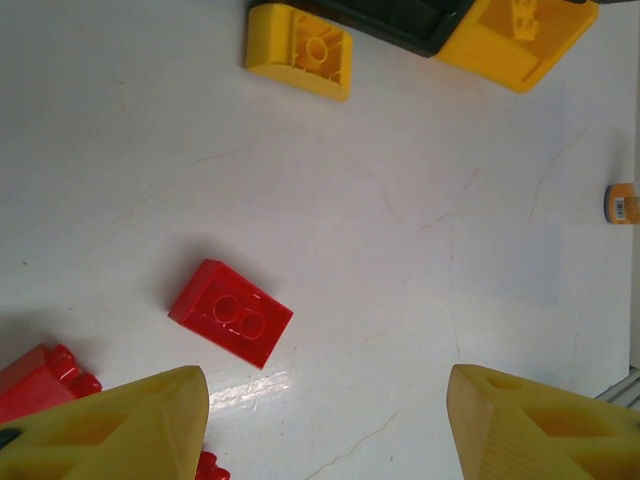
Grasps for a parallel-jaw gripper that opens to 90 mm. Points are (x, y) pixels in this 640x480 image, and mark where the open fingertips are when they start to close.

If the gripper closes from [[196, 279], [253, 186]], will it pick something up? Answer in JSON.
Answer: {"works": false, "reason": "finger_hits_object"}

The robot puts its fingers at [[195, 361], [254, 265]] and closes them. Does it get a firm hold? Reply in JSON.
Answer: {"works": true}

